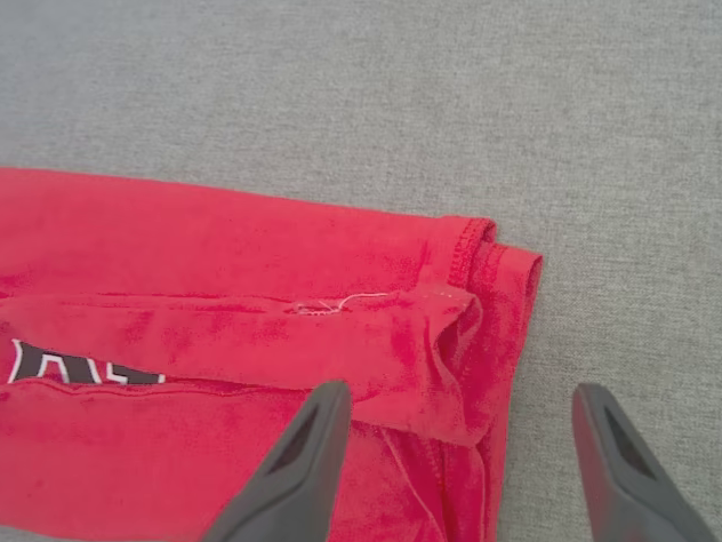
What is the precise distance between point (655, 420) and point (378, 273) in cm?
10.7

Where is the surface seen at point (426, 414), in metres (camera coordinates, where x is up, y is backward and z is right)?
(-0.042, -0.162, 0.019)

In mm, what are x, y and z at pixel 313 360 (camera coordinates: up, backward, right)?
(-30, -189, -15)

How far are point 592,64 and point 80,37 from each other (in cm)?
28.9

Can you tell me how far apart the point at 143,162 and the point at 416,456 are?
19.6cm

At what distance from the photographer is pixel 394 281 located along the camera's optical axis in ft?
0.661

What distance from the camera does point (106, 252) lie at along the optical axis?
25.9cm

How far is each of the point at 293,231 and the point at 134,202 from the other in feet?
0.264

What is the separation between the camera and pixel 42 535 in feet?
0.796

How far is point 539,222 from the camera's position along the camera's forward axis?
0.208 metres

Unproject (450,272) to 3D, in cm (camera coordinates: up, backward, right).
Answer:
(-0.1, -18.4, 3.0)

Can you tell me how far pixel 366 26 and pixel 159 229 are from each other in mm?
135

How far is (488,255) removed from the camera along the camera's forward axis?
0.190 meters

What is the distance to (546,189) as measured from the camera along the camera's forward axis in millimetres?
212

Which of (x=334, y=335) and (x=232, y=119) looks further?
(x=232, y=119)

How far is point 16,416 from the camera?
0.251m

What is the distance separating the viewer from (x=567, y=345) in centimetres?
18.8

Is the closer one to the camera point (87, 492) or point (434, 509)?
point (434, 509)

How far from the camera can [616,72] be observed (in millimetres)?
223

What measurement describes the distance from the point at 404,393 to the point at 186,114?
0.635ft
